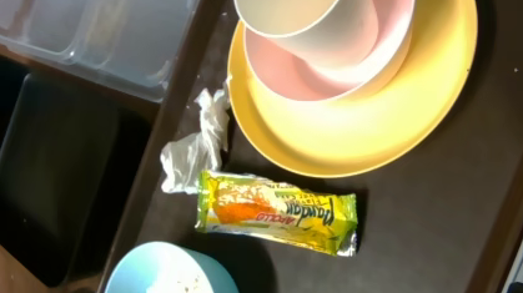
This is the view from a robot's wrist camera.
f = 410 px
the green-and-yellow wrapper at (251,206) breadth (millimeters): 41
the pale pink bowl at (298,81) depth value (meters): 0.29
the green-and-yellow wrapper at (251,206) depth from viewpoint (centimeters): 31
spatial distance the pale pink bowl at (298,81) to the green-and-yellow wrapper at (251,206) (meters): 0.10
